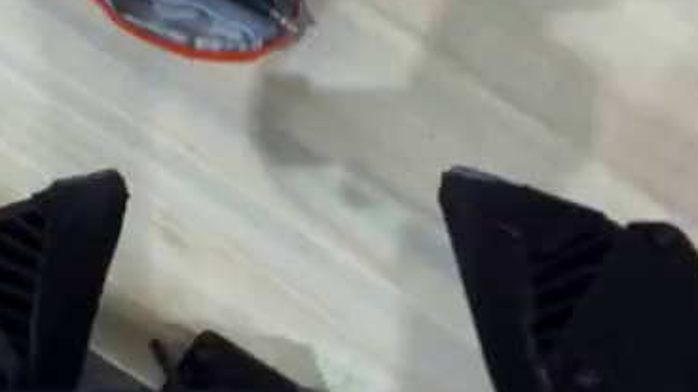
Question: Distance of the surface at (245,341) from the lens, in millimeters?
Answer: 495 mm

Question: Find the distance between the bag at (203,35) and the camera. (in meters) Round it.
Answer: 0.35 m

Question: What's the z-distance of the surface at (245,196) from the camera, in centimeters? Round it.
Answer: 46 cm

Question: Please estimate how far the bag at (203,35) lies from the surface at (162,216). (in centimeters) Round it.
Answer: 16 cm

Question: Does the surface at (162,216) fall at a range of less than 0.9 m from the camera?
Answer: yes

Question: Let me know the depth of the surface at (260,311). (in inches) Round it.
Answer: 19 in

